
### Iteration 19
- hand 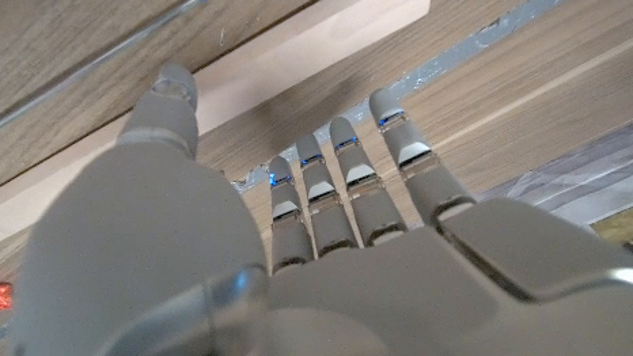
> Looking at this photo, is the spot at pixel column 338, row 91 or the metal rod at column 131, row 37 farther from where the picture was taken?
spot at pixel column 338, row 91
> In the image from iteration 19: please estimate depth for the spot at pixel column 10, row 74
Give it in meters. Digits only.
0.123
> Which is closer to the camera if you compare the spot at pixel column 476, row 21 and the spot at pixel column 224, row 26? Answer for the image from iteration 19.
spot at pixel column 224, row 26

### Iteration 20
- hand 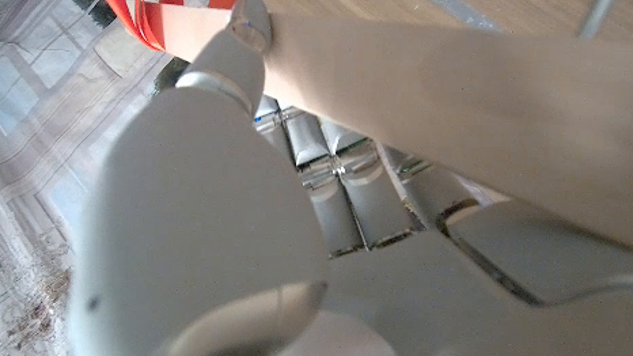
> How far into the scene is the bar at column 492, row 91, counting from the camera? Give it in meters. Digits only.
0.072
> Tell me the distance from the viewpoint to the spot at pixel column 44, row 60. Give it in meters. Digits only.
0.649
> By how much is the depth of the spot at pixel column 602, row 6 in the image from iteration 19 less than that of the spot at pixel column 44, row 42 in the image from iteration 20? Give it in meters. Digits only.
0.435
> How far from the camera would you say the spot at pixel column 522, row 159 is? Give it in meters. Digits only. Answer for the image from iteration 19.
0.389
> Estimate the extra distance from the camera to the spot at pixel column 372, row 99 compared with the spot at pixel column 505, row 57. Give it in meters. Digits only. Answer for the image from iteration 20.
0.024
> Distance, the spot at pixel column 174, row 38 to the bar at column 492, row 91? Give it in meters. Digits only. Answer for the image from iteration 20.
0.194
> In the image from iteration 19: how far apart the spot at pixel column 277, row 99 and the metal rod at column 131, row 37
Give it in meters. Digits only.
0.086
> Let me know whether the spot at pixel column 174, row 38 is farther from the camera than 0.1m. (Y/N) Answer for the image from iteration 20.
Y
